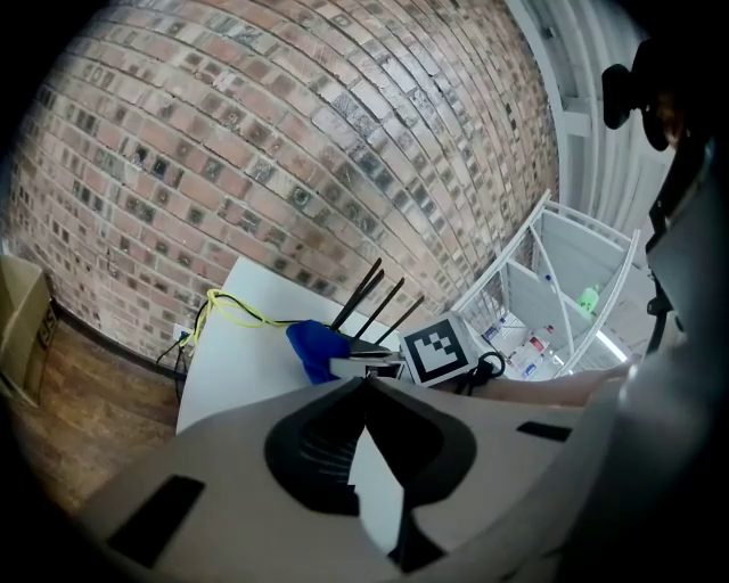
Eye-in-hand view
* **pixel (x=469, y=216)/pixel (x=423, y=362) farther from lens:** Pixel (x=469, y=216).
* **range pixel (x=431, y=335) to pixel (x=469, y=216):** 682mm.
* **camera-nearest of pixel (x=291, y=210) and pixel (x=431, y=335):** Pixel (x=431, y=335).
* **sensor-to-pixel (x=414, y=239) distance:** 586mm.
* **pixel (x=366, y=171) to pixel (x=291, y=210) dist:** 224mm.
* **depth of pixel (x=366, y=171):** 407mm.
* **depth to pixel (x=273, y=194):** 361mm.
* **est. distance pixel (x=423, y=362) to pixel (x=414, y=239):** 507mm.
